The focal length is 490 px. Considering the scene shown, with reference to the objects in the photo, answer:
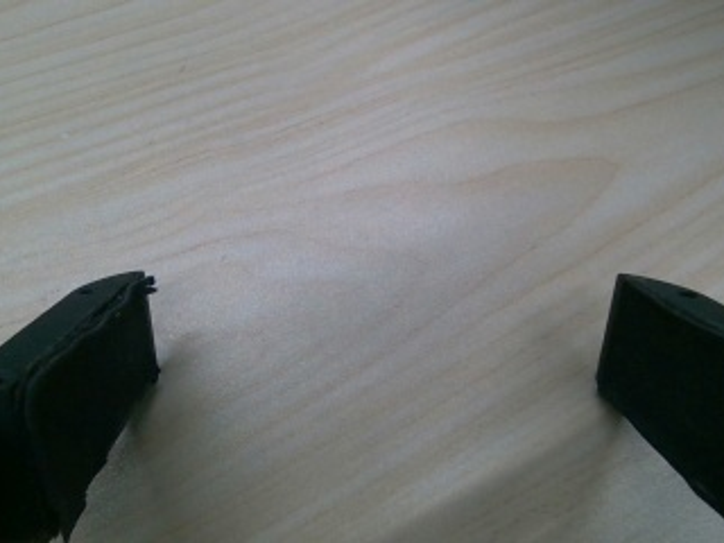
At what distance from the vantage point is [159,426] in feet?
0.298

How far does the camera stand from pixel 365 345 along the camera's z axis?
3.97 inches

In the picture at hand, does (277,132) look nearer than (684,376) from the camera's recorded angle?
No

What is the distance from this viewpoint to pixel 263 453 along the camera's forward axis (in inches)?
3.54

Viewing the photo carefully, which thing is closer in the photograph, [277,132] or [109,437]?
[109,437]

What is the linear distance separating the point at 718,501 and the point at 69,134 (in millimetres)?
149

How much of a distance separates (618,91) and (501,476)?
10.9cm

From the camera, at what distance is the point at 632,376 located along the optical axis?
0.080 meters

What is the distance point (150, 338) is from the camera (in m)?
0.083

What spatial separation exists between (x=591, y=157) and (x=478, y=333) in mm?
59

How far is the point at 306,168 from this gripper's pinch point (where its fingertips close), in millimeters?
37

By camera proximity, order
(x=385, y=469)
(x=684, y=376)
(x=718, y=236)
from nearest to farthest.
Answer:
(x=684, y=376)
(x=385, y=469)
(x=718, y=236)

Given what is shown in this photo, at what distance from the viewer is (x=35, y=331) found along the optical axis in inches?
2.54

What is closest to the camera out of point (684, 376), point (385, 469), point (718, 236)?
point (684, 376)

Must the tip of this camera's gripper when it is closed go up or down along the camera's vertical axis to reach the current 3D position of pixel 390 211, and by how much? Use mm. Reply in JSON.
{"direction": "up", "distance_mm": 21}

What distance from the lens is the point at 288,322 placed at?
102 millimetres

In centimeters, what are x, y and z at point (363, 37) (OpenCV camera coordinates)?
(0.0, -6.9, 14.4)

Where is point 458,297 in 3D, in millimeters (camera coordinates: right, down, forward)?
(20, 6, 107)

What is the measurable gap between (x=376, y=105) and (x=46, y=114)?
0.290ft

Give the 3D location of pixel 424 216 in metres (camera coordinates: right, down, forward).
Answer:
(0.014, -0.013, 0.116)

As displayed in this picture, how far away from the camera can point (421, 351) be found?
0.101m

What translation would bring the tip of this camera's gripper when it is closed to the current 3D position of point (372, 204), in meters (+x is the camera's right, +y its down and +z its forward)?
(-0.001, -0.022, 0.004)

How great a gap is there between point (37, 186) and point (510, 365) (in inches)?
4.60

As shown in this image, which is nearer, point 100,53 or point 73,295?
point 73,295

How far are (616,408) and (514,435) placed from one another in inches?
0.84

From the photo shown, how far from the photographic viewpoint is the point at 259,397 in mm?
95

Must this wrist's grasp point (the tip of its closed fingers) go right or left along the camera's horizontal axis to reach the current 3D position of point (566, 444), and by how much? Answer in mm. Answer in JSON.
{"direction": "right", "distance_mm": 35}
